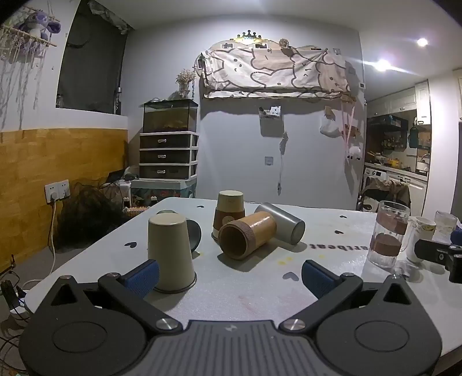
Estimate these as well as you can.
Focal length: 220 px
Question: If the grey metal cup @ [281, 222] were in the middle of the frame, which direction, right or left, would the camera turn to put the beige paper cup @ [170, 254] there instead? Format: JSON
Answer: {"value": "left"}

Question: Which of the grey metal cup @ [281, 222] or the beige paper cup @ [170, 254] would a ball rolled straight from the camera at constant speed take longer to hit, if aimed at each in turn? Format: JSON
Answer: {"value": "the grey metal cup"}

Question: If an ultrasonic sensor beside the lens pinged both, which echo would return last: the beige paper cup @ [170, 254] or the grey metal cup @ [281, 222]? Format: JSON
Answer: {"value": "the grey metal cup"}

